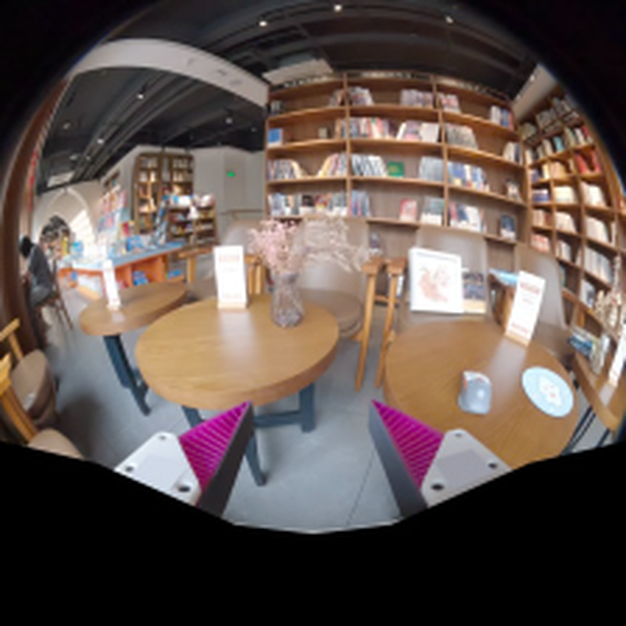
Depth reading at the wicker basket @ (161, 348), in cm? There isn't a wicker basket in this view.
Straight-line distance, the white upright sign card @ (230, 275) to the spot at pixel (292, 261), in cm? Somewhere around 28.6 centimeters.
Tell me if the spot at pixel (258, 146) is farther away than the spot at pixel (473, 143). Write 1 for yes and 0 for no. 1
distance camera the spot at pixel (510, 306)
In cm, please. 82.1 centimeters, roughly.
